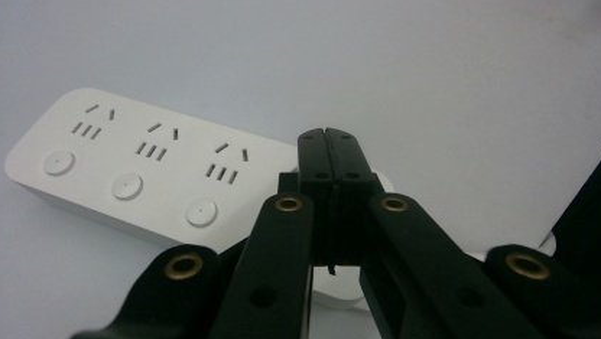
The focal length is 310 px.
Operator: how far is it the spot at pixel 233,169 to the spot at pixel 354,293
In m, please. A rough figure will do. Number only.
Robot: 0.09
Operator: Let me know the depth of the spot at pixel 457,97. In m, please. A rough figure will do. Number only.
Robot: 0.22
Operator: Where along the depth axis is the spot at pixel 36,270, counting from the camera in m? A rough figure will do. Number only.
Robot: 0.17
Operator: What's the z-distance of the spot at pixel 325,121 from the camera in m? A rough figure will do. Number only.
Robot: 0.22
Operator: What's the camera's distance to the spot at pixel 354,293 in m? A rough figure will do. Number only.
Robot: 0.13
Operator: Between the spot at pixel 233,169 and the spot at pixel 460,10, what's closest to the camera?
Robot: spot at pixel 233,169
Operator: Distance, the spot at pixel 457,97 to the spot at pixel 36,270 in m? A rough figure will do. Number only.
Robot: 0.28
Operator: Let me know the depth of the spot at pixel 103,315. In m, please. A rough figure will do. Number only.
Robot: 0.16
